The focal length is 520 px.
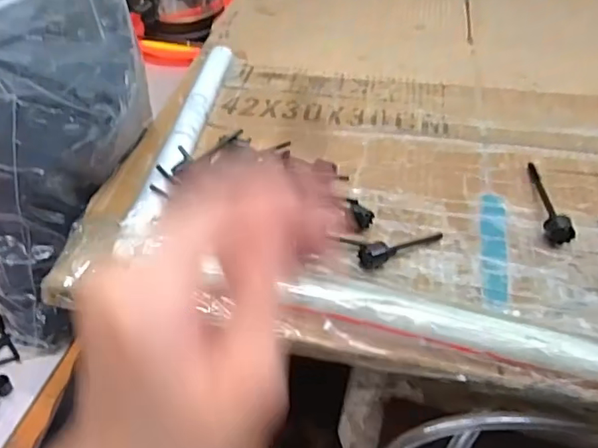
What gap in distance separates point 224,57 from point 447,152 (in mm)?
251

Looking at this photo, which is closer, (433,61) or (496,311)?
(496,311)

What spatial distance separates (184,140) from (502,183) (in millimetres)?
250

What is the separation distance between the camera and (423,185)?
0.433 metres

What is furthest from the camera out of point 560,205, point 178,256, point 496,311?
point 560,205

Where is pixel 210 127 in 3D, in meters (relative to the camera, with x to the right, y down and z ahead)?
(-0.085, -0.087, 0.475)

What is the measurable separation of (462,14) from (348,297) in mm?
513

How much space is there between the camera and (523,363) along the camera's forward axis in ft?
1.007

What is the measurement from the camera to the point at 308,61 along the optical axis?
593mm

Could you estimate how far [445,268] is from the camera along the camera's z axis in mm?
369

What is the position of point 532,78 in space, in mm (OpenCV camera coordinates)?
(210, -135, 573)

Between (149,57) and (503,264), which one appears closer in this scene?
(503,264)

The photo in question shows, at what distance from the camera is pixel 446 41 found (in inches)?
25.60

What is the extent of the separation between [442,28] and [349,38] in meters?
0.113

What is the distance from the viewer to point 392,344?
0.313 metres

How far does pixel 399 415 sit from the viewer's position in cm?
38.1

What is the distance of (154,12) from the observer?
909 millimetres

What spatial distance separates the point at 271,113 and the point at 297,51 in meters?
0.140

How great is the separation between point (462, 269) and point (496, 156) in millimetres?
134

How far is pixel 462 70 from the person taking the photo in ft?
1.943

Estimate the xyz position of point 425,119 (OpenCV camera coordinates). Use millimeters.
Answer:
(102, -90, 504)

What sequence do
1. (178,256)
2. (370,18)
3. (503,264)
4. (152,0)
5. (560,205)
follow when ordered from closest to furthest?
(178,256) → (503,264) → (560,205) → (370,18) → (152,0)

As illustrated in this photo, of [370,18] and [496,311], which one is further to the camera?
[370,18]
